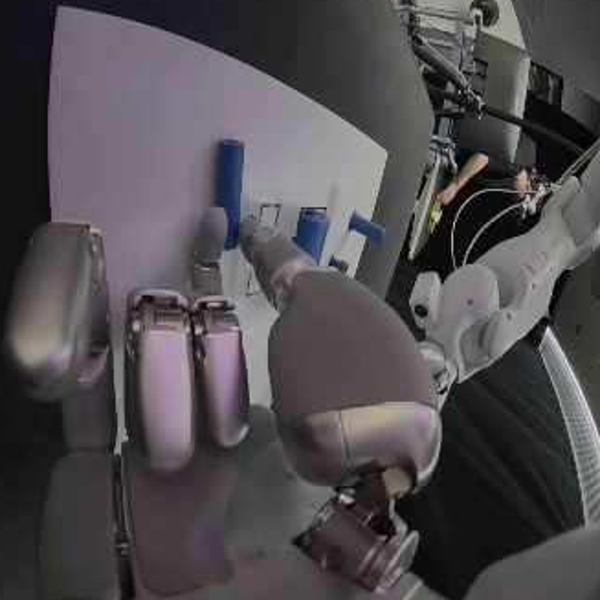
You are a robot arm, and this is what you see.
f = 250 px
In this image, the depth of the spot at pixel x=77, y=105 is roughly 5.4 cm.
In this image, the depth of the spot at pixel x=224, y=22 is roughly 8.9 cm.
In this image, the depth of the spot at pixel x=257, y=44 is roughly 11.1 cm.
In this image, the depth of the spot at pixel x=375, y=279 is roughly 55.1 cm.
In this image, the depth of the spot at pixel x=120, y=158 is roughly 7.7 cm.
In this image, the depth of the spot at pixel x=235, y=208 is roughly 12.8 cm.
